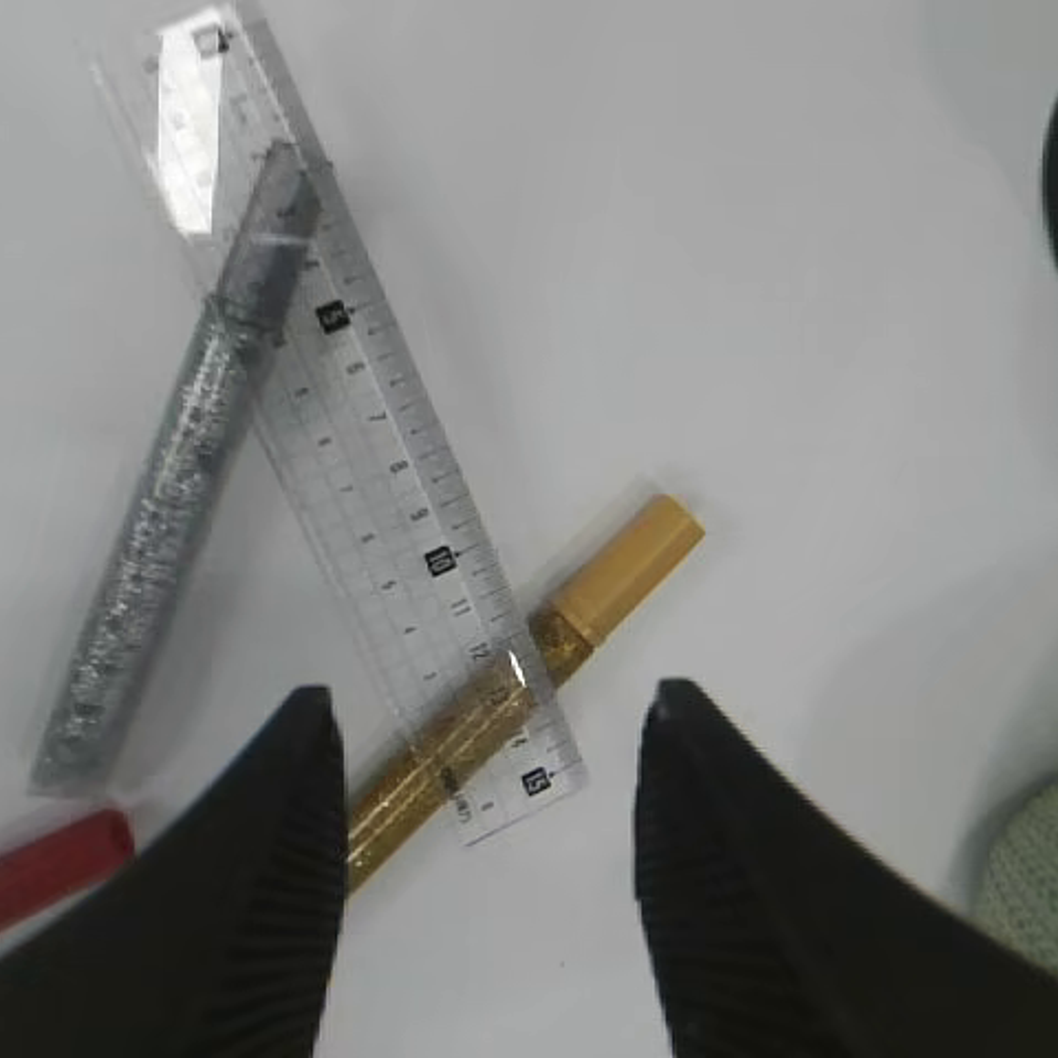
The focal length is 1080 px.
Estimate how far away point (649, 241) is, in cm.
21.6
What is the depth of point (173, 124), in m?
0.197
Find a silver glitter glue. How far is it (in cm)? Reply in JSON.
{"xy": [208, 413], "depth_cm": 19.9}
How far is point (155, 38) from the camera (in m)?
0.194
